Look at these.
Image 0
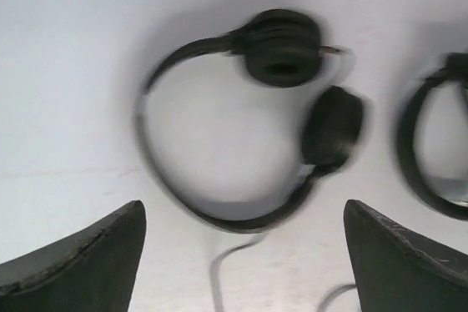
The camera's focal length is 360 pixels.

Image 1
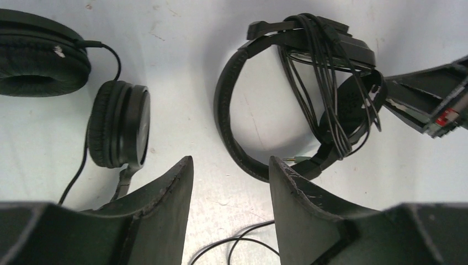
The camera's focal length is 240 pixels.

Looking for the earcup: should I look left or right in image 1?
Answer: Left
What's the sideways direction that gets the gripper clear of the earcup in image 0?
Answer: Left
